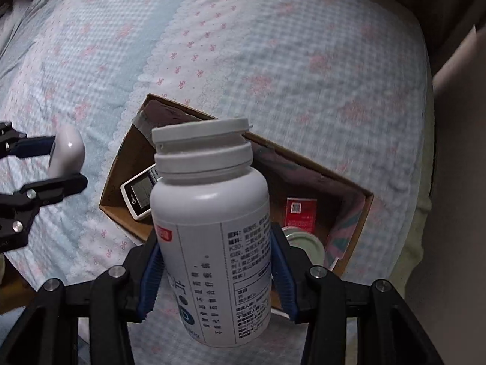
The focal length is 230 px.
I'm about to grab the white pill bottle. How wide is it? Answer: Roughly 4.8 centimeters.
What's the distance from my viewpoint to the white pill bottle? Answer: Roughly 8.1 centimeters.
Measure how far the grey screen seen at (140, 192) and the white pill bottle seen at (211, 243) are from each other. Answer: Roughly 24.1 centimeters.
